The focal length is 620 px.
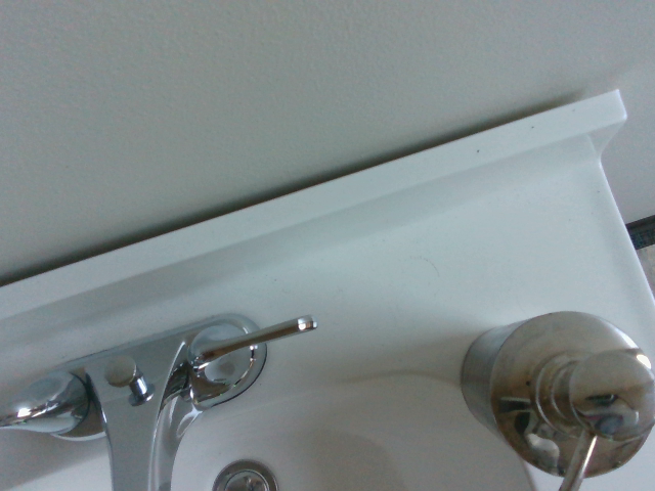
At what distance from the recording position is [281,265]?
1.357 ft

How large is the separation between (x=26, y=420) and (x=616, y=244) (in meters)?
0.366

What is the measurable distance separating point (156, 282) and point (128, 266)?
1.05 inches

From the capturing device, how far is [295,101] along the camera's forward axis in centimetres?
30.2

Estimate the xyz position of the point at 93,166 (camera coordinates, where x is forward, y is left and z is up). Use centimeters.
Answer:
(31.1, 11.7, 3.7)

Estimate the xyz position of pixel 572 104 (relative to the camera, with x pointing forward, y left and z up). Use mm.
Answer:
(364, -142, 79)

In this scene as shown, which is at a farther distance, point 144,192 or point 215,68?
point 144,192

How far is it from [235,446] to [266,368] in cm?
5.2

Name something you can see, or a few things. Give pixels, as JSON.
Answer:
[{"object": "sanitizer", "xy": [573, 393]}]

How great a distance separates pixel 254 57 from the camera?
0.864 ft

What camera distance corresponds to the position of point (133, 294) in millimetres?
402

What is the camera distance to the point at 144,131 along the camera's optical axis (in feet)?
0.965

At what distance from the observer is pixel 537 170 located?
401mm

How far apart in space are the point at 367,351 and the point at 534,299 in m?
0.111

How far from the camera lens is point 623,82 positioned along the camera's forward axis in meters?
0.369

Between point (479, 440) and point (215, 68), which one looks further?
point (479, 440)

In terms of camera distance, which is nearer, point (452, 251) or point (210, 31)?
point (210, 31)

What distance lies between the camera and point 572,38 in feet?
1.016
